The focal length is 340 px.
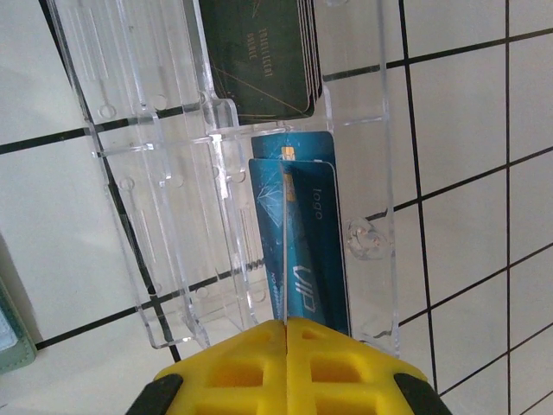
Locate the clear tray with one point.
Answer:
(130, 172)

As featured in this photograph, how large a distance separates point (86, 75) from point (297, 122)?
4.45 inches

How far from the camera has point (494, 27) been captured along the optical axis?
0.252m

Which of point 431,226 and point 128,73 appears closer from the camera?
point 128,73

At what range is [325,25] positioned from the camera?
202 millimetres

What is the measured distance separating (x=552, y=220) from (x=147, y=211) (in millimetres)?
371

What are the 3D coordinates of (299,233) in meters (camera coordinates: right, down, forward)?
(0.009, 0.009, 0.134)

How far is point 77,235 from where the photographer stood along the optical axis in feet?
0.571

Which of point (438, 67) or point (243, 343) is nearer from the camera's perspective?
point (243, 343)

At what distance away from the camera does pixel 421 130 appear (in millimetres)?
246

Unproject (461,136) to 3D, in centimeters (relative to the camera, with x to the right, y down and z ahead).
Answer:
(14.4, -5.8, 26.2)

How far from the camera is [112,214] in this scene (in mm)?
179

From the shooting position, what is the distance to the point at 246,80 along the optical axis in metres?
0.120

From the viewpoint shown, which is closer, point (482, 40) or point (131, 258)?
point (131, 258)

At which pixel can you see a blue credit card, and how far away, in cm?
[284,251], 13.9 cm

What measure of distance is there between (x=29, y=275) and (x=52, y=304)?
0.75 inches

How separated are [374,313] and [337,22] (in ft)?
0.678

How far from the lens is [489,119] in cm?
27.0

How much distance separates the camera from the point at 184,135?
183 millimetres
